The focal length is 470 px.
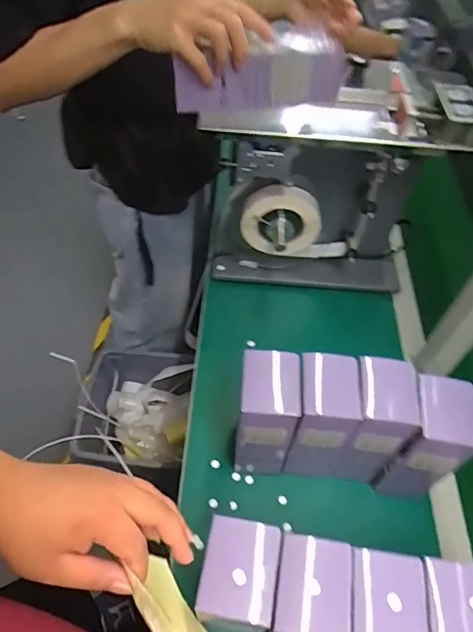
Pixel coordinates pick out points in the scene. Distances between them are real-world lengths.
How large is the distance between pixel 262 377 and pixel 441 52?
1.356 m

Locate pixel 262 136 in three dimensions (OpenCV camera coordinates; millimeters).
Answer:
(37, -251, 662)

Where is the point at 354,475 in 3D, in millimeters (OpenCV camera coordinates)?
(161, 219, 649)

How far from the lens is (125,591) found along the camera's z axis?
354 millimetres

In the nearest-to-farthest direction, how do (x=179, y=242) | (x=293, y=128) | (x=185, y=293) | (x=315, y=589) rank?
(x=315, y=589)
(x=293, y=128)
(x=179, y=242)
(x=185, y=293)

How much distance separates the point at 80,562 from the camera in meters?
0.343

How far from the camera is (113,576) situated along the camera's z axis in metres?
0.352

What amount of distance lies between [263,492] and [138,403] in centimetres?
54.9

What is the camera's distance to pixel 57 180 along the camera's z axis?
111.3 centimetres

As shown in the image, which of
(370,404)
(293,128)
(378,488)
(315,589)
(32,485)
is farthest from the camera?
(293,128)

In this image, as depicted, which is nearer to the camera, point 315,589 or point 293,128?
point 315,589

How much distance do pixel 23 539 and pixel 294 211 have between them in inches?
23.40

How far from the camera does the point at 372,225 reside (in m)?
0.806

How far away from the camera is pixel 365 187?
30.25 inches

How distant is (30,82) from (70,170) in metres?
0.333

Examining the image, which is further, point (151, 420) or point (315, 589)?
point (151, 420)

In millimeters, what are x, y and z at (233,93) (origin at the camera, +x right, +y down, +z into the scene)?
(-4, -265, 566)

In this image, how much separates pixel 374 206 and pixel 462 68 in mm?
1033

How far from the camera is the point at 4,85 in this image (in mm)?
633

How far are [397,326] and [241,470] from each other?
39.4 centimetres

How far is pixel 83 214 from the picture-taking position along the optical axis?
1.236m

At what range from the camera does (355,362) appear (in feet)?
1.839

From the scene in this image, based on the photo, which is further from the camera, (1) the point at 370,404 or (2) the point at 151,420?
(2) the point at 151,420
